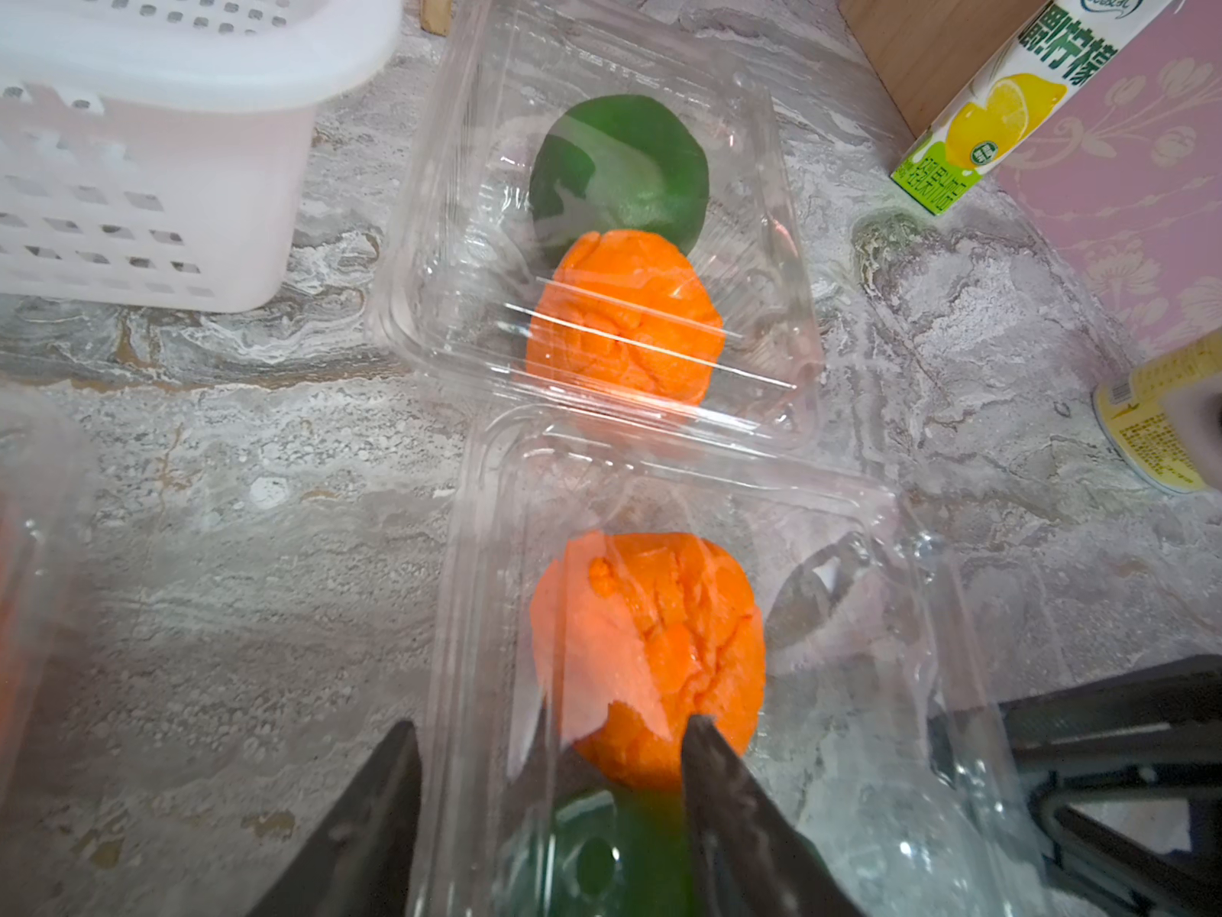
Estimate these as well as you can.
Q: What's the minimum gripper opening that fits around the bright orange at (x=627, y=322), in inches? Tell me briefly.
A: Just about 2.6 inches.
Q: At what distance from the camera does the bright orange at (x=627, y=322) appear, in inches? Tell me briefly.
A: About 7.0 inches.
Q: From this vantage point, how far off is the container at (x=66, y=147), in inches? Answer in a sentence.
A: That's 3.9 inches.
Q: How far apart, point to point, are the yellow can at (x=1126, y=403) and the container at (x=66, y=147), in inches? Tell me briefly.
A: Around 19.1 inches, point to point.
